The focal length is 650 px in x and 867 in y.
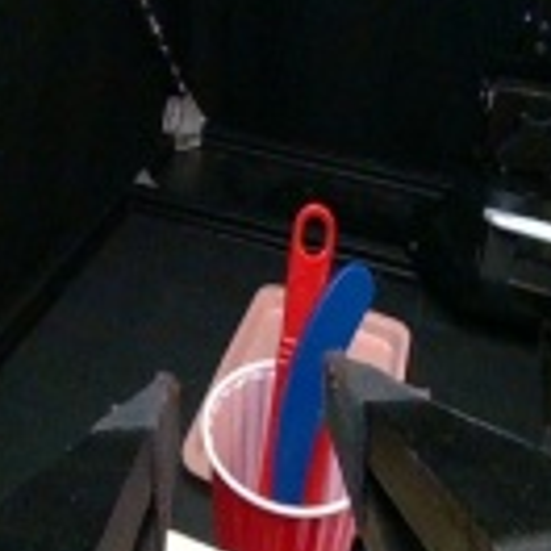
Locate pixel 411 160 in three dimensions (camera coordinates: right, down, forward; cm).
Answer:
(17.5, -11.1, 85.8)

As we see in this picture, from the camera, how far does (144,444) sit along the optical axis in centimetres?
10.7

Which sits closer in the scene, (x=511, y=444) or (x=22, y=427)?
(x=511, y=444)

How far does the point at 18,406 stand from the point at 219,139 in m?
0.460

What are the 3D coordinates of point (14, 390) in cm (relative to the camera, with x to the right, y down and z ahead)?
(-22.7, 7.5, 55.3)

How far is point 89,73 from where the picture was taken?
696 millimetres

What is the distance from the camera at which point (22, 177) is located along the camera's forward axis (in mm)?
614

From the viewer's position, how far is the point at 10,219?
60.3 centimetres

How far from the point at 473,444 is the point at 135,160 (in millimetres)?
767

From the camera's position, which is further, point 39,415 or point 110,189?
point 110,189

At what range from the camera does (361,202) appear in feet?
2.689

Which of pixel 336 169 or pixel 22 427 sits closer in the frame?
pixel 22 427

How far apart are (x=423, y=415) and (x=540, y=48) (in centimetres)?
59.4

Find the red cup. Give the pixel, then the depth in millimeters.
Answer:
(269, 540), 324 millimeters

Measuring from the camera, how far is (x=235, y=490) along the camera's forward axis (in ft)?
1.058

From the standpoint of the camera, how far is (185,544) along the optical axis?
0.293 m

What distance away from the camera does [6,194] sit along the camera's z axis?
1.945 feet

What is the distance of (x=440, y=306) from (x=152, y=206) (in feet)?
1.144
